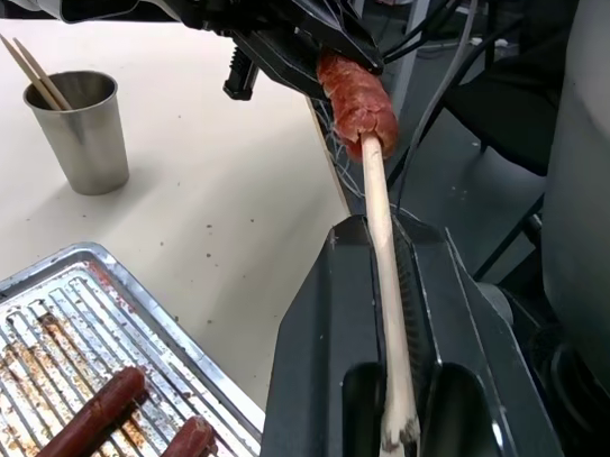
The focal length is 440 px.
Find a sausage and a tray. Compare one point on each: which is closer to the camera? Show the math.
Sausage: at (67, 446), depth ~ 20.2 cm
Tray: at (72, 319), depth ~ 26.5 cm
Comparison: 20.2 < 26.5
Closer: sausage
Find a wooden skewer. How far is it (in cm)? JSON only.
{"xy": [399, 428], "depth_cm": 6.4}
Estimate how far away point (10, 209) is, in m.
0.336
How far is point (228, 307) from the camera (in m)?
0.288
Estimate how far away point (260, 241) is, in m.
0.341
